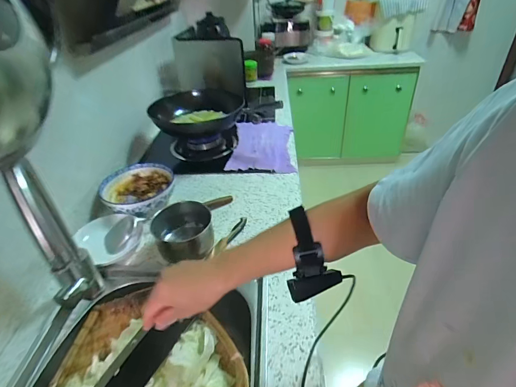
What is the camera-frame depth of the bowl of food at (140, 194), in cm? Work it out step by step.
Edge pixels: (97, 190), (172, 190)
Physical span parallel to the image plane ≈ 21.4 cm
Span in the image = 172 - 97 = 75 px
Focal length ≈ 320 px
Distance from the camera = focal length · physical span / span in the image = 320 · 21.4 / 75 = 91.3 cm
